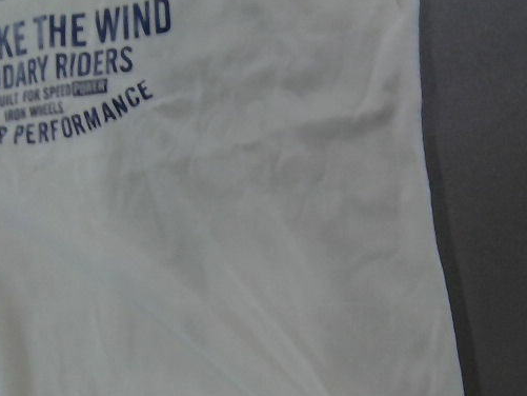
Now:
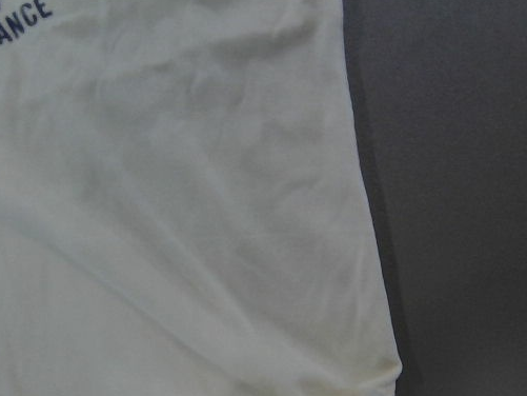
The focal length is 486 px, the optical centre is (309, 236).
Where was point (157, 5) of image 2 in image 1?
[247, 89]
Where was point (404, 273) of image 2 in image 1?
[479, 347]
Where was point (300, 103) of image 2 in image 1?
[378, 180]
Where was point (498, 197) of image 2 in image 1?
out of view
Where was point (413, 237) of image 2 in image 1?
[489, 312]
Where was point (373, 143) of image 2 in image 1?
[449, 219]
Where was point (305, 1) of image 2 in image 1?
[385, 86]
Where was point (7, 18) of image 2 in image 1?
[113, 100]
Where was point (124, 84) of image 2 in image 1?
[215, 160]
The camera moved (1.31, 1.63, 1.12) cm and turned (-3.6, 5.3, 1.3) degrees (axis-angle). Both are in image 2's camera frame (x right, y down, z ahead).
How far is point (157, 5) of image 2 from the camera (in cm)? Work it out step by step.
In image 1: (247, 89)
Lens distortion: small
Corrected for the turn = (247, 89) rotated by (3.6, -5.3, -1.3) degrees = (195, 54)
Disparity in y = 54 - 5 = 49 px
Pixels from centre = 54 - 236 = -182 px
Depth = (focal length * move down - pixels from centre * move ahead) / disparity = (486 * 1.63 - (-182) * 1.12) / 49 = (792.18 - (-203.84)) / 49 = 996.02 / 49 = 20.3 cm
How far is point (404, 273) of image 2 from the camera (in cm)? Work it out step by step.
In image 1: (479, 347)
Lens distortion: small
Corrected for the turn = (479, 347) rotated by (3.6, -5.3, -1.3) degrees = (430, 309)
Disparity in y = 309 - 273 = 36 px
Pixels from centre = 309 - 236 = 73 px
Depth = (focal length * move down - pixels from centre * move ahead) / disparity = (486 * 1.63 - 73 * 1.12) / 36 = (792.18 - 81.76) / 36 = 710.42 / 36 = 19.7 cm
